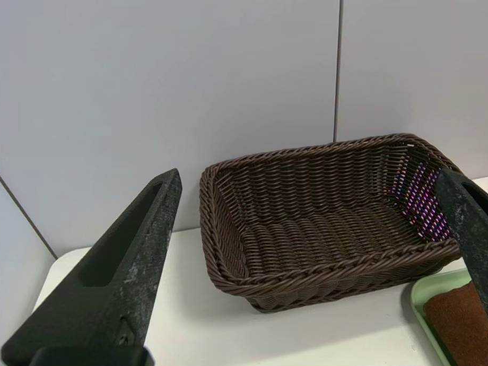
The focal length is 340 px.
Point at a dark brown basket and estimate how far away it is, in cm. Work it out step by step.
Location: (324, 229)
Endpoints: (320, 146), (344, 296)
Size in pixels = sqrt((344 - 320)**2 + (296 - 146)**2) = 152 px
Physical size ~ 18.8 cm
Distance from the camera = focal length * physical size / size in pixels = 340 * 18.8 / 152 = 42.1 cm
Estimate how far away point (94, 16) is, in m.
0.320
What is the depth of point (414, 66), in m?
0.413
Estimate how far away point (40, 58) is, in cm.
33.2
